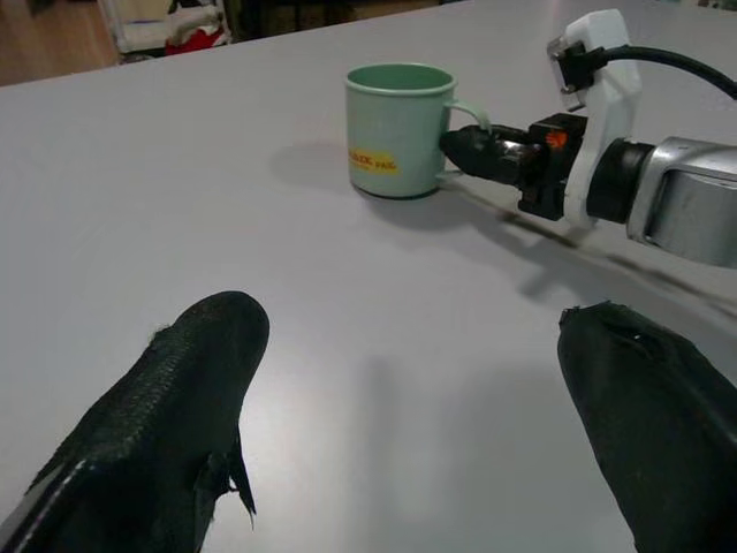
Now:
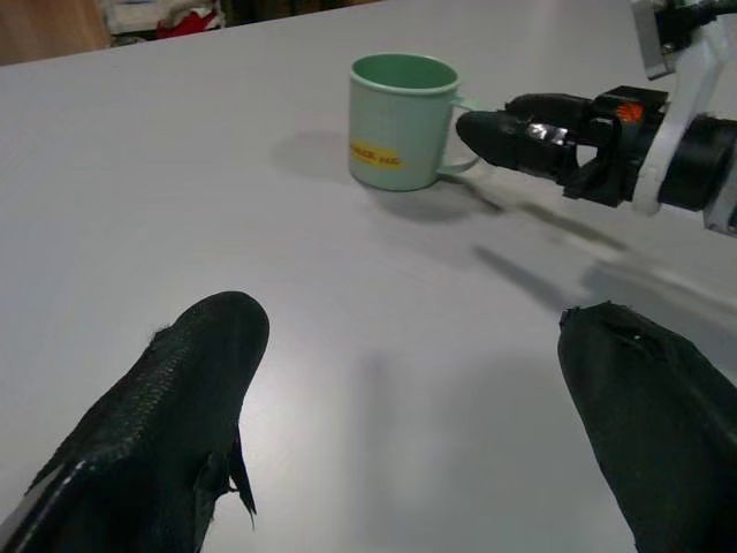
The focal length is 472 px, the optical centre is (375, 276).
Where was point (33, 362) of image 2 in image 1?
[41, 368]
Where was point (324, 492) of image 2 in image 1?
[322, 492]
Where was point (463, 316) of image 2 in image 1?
[461, 319]
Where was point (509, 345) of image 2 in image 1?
[506, 347]
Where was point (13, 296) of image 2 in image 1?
[21, 305]
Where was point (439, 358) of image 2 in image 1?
[437, 361]
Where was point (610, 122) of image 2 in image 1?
moved
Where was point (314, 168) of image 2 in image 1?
[315, 178]
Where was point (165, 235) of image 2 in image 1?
[169, 244]
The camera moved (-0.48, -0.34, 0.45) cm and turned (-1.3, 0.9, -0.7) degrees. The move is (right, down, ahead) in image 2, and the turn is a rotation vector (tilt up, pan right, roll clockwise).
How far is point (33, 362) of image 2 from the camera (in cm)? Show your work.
Match in image 1: (41, 368)
Lens distortion: small
Without the rotation = (41, 368) rotated by (1.3, -0.9, 0.7) degrees = (30, 354)
Parallax in y = 354 - 362 = -8 px, too small to triangulate
Estimated depth ≈ 22.2 cm
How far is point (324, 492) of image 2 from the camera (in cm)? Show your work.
Match in image 1: (322, 492)
Lens distortion: small
Without the rotation = (322, 492) rotated by (1.3, -0.9, 0.7) degrees = (312, 479)
Parallax in y = 479 - 492 = -13 px
Pixels from centre = 479 - 276 = 203 px
Depth = (focal length * move down - pixels from centre * move ahead) / parallax = (472 * (-0.34) - 203 * 0.45) / (-13) = (-160.48 - 91.35) / (-13) = -251.83 / (-13) = 19.4 cm
